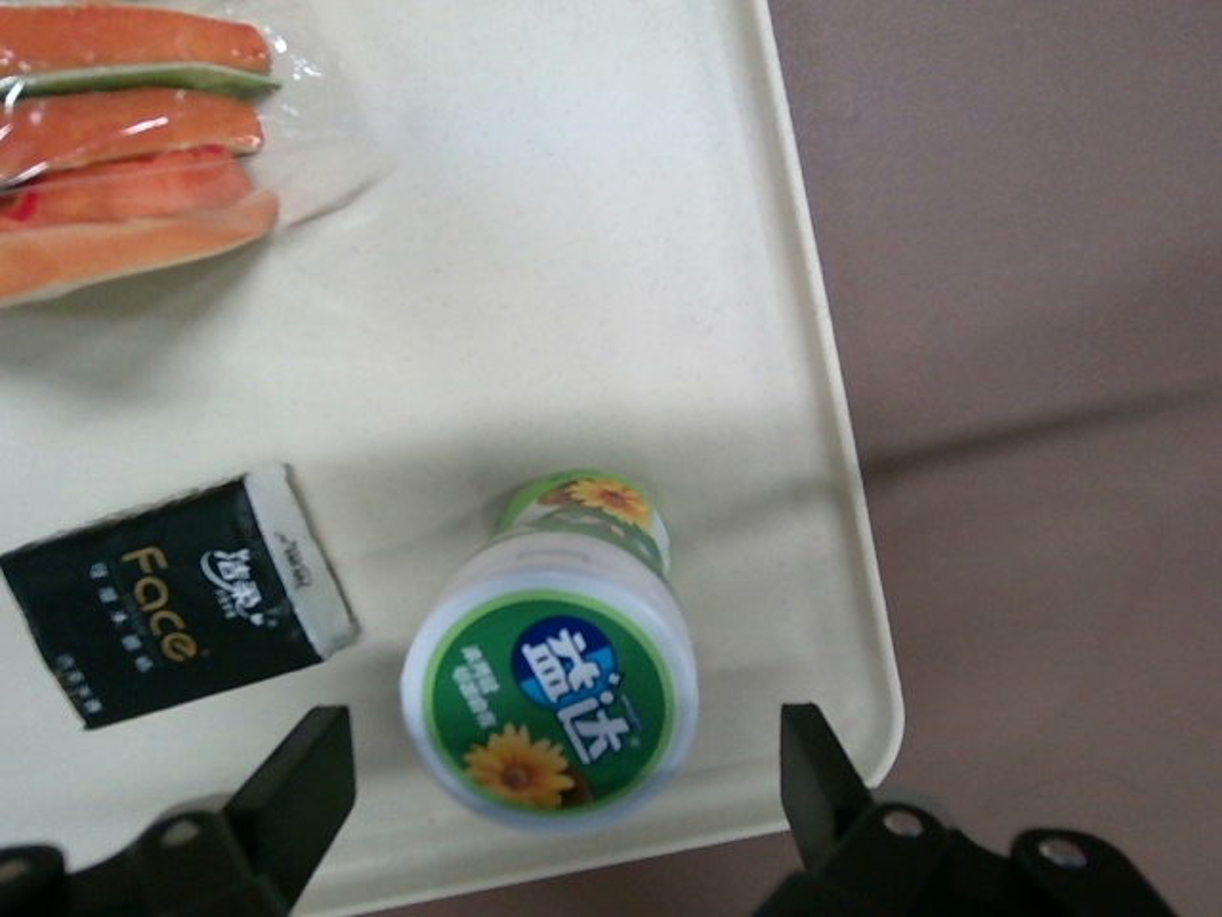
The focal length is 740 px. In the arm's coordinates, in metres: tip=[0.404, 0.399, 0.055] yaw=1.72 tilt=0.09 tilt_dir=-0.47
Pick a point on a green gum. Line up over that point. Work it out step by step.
Green gum: at (550, 692)
Spot straight below the gripper: (573, 712)
Gap right in the image ~ -0.002 m
Gap up in the image ~ 0.016 m
Image right, in the arm's axes = (cos(yaw), sin(yaw)) = (cos(1.72), sin(1.72)) = (-0.149, 0.989)
Image up, in the arm's axes = (-sin(yaw), cos(yaw)) = (-0.989, -0.149)
Move = gap right * image right + gap up * image up = -0.002 * (-0.149, 0.989) + 0.016 * (-0.989, -0.149) = (-0.016, -0.004) m
Target = tip + move = (0.404, 0.399) + (-0.016, -0.004) = (0.388, 0.395) m
Distance to move = sqrt((-0.016)**2 + (-0.004)**2) = 0.016 m
Lined up to begin with (within 0.02 m)? 0.016 < 0.02, so yes
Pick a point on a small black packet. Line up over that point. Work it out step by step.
Small black packet: at (176, 619)
Spot straight below the gripper: (573, 712)
Gap right in the image ~ -0.107 m
Gap up in the image ~ 0.007 m
Image right, in the arm's axes = (cos(yaw), sin(yaw)) = (cos(1.72), sin(1.72)) = (-0.149, 0.989)
Image up, in the arm's axes = (-sin(yaw), cos(yaw)) = (-0.989, -0.149)
Move = gap right * image right + gap up * image up = -0.107 * (-0.149, 0.989) + 0.007 * (-0.989, -0.149) = (0.009, -0.107) m
Target = tip + move = (0.404, 0.399) + (0.009, -0.107) = (0.413, 0.292) m
Distance to move = sqrt(0.009**2 + (-0.107)**2) = 0.107 m
Lined up to begin with (within 0.02 m)? 0.107 >= 0.02, so no
